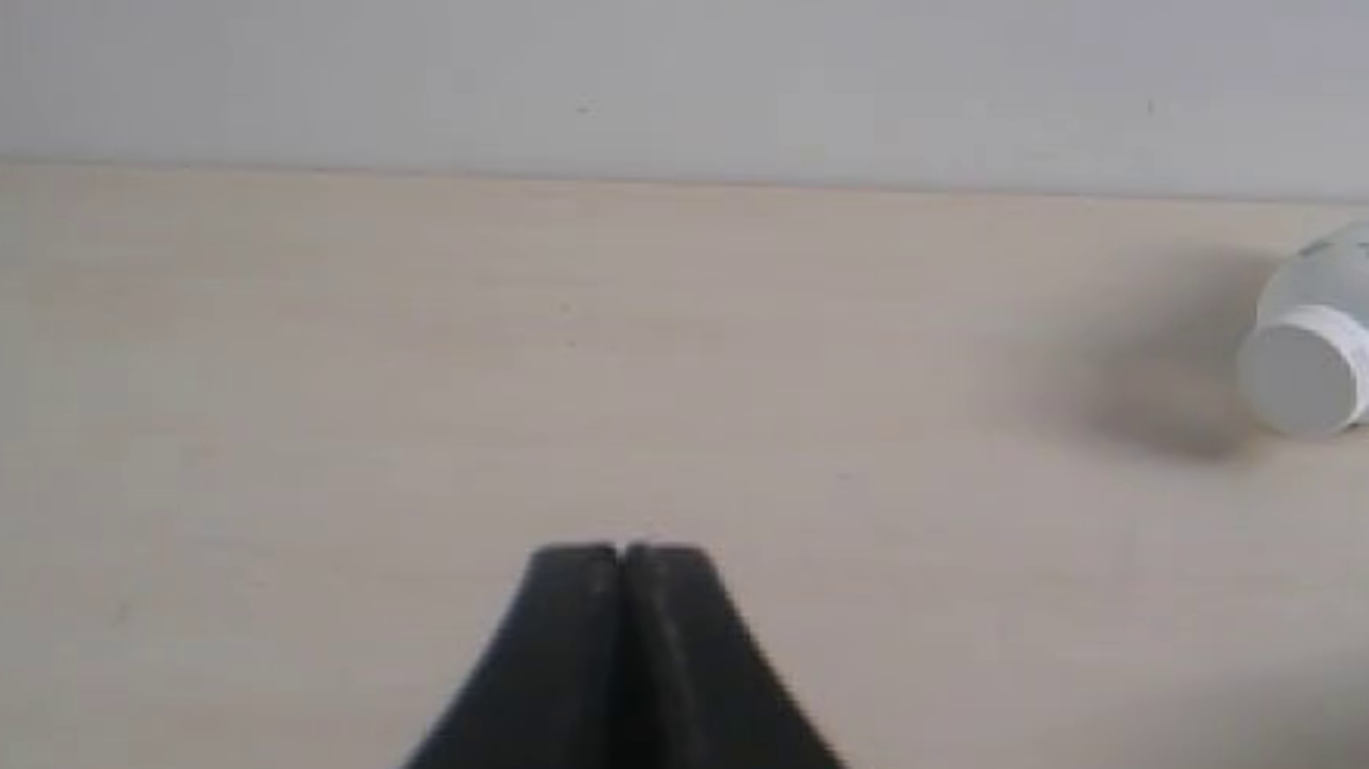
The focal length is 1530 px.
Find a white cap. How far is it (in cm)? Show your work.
Location: (1314, 372)
Edge pixels: (1311, 306), (1311, 434)
Apparent size = 434 - 306 = 128 px
True size ≈ 4.1 cm
Distance = focal length × true size / apparent size = 1530 × 4.1 / 128 = 49.0 cm
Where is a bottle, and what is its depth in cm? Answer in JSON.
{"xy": [1367, 319], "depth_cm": 49.7}
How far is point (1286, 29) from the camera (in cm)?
66.5
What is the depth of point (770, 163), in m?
0.704
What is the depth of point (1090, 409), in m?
0.539
